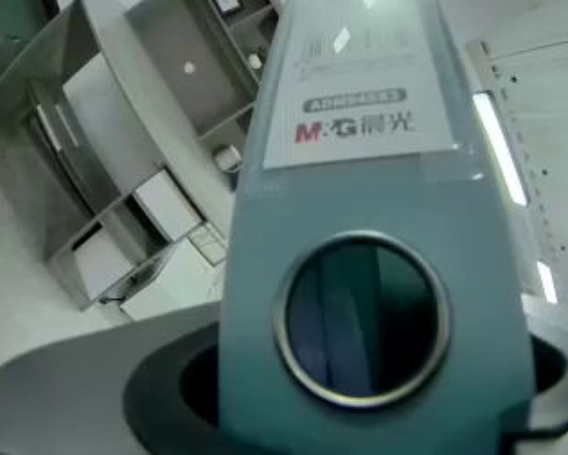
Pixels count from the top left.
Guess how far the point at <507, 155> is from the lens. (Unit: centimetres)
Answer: Its depth is about 168.9cm.
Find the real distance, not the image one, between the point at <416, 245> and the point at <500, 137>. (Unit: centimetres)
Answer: Around 240.1cm.
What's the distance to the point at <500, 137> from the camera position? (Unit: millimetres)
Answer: It's 1633mm away.
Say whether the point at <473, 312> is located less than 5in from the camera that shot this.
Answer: Yes
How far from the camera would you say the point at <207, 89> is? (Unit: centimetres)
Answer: It's roughly 115.6cm from the lens.
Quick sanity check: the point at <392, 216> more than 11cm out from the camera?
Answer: No
